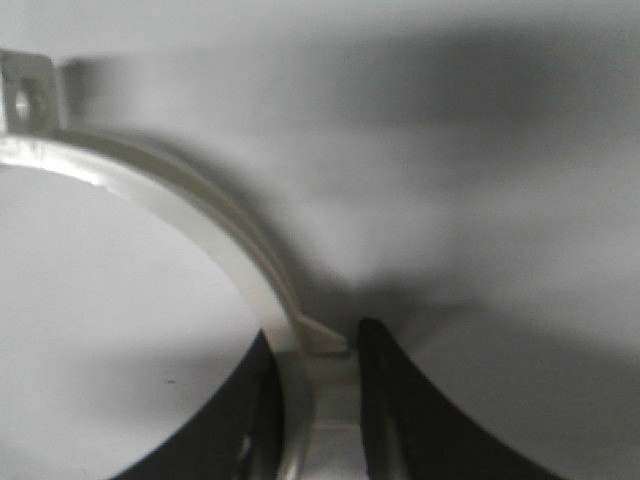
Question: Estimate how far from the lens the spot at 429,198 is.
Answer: 116 mm or so.

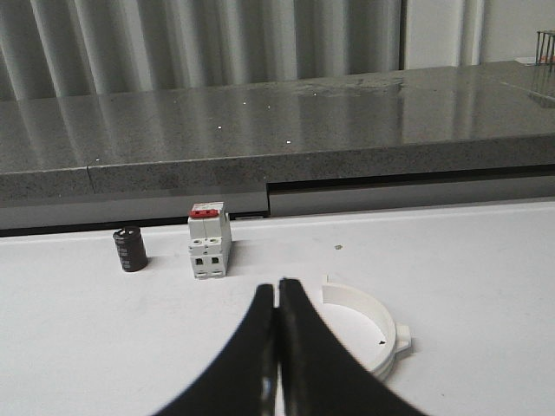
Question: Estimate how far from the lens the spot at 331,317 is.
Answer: 402 mm or so.

